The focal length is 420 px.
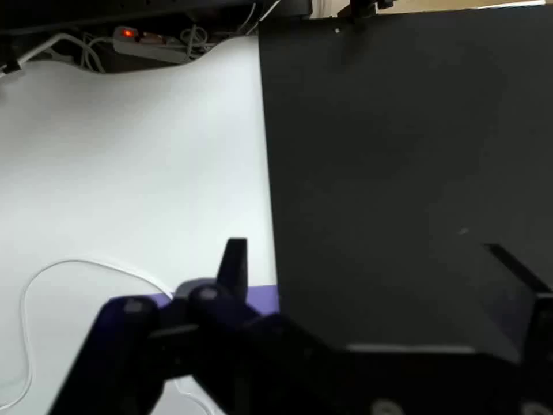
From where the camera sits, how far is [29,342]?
2.482ft

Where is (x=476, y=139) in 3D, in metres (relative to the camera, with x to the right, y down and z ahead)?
(0.326, -0.111, 0.687)

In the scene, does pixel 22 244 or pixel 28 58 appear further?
pixel 22 244

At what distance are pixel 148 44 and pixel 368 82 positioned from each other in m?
0.325

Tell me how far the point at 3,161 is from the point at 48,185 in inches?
2.84

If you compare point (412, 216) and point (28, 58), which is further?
point (412, 216)

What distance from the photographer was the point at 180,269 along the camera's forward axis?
0.736 m

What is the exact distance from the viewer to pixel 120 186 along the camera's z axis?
0.683 m

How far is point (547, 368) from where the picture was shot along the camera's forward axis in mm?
82

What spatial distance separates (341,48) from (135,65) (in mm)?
307

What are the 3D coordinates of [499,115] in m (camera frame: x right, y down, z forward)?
(0.358, -0.148, 0.676)

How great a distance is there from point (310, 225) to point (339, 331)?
220 millimetres

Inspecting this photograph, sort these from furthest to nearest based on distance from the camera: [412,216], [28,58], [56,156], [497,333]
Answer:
[497,333] → [412,216] → [56,156] → [28,58]

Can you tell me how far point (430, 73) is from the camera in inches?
25.72

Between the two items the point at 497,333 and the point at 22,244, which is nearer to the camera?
the point at 22,244

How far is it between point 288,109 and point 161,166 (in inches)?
8.72

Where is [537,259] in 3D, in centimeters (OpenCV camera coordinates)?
(47.0, 9.4, 75.6)

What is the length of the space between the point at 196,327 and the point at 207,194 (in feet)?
1.958

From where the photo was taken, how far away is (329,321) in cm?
78.0

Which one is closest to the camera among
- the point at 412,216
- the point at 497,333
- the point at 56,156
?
the point at 56,156

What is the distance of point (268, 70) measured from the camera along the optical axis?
2.095 feet

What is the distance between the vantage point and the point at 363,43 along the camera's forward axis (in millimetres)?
635

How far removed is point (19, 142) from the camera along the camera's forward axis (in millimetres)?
651
